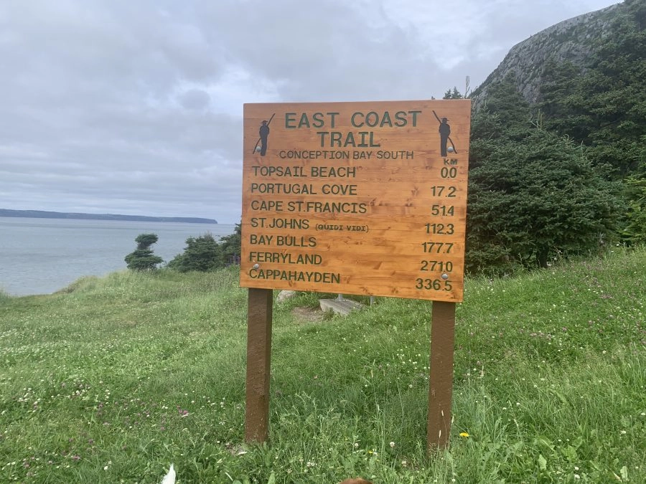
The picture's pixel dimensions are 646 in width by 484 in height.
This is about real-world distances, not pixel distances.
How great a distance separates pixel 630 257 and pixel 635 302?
2675 mm

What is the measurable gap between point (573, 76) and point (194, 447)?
2888 cm

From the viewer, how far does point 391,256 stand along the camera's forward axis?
280 centimetres

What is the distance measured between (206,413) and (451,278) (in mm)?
2577

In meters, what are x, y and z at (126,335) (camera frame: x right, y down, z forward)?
(-4.37, 2.08, 8.49)

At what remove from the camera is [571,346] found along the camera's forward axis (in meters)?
3.94

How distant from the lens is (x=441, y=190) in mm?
2699

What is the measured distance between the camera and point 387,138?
281cm

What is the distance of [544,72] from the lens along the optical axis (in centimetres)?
2617

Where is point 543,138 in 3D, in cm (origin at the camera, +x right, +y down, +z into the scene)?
(545, -255, 943)

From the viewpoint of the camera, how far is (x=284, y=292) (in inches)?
458

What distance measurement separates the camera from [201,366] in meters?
5.47

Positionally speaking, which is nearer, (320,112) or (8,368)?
(320,112)

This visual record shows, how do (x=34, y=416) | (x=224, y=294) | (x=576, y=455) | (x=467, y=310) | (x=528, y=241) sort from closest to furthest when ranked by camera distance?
(x=576, y=455) → (x=34, y=416) → (x=467, y=310) → (x=528, y=241) → (x=224, y=294)

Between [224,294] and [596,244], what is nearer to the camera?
[596,244]

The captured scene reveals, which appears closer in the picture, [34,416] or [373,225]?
[373,225]

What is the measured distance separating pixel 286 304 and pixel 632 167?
15.2 m

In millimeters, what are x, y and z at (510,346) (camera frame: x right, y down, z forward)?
(2064, 1153, 4199)

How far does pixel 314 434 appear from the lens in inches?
109

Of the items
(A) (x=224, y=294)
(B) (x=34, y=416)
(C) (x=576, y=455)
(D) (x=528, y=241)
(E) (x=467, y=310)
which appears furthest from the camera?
(A) (x=224, y=294)

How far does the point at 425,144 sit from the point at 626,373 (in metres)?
2.35

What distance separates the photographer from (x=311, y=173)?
2.98m

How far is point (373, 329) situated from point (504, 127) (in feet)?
26.1
